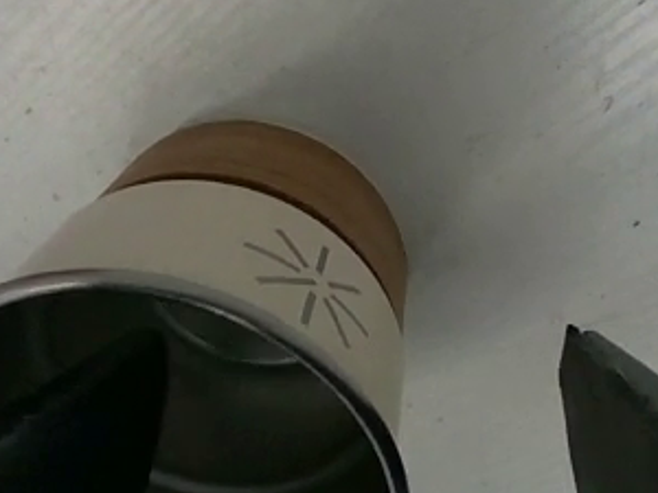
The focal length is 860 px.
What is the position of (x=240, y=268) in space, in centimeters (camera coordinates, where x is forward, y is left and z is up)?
(11.9, 1.2, -0.3)

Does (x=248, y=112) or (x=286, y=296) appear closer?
(x=286, y=296)

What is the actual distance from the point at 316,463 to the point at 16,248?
9.1 centimetres

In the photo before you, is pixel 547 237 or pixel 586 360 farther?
pixel 547 237

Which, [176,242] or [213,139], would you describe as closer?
[176,242]

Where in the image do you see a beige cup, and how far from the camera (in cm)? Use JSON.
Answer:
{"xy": [266, 285], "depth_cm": 11.8}

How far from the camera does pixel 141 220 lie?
12.8 centimetres

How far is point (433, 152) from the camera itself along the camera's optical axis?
0.183 meters

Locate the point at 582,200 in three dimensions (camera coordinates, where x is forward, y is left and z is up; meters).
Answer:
(0.183, -0.055, 0.010)

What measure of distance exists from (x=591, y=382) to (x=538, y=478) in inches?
3.81

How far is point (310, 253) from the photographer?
133 millimetres

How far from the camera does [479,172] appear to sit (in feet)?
0.602

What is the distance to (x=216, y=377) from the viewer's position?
19.0 centimetres

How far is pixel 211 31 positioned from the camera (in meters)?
0.178

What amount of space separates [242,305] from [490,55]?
0.287 feet

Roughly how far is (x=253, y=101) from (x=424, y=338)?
6.9 cm

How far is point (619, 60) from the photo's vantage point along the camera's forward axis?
0.168 meters

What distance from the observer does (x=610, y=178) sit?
0.180 m
